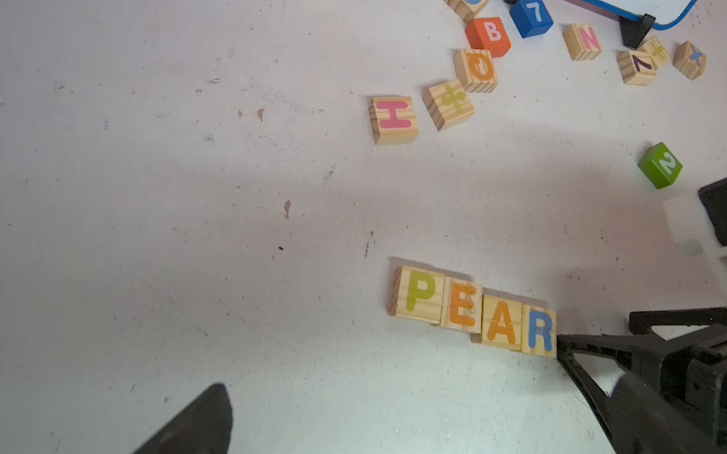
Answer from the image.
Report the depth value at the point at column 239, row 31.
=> About 256 millimetres.
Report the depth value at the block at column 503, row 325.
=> About 236 millimetres.
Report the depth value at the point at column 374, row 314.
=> About 233 millimetres.
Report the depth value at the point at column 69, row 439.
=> About 192 millimetres.
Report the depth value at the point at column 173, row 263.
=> About 216 millimetres.
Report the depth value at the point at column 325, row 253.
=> About 235 millimetres.
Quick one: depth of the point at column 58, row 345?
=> It's roughly 198 millimetres from the lens.
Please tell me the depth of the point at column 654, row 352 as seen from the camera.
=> Estimated at 175 millimetres.
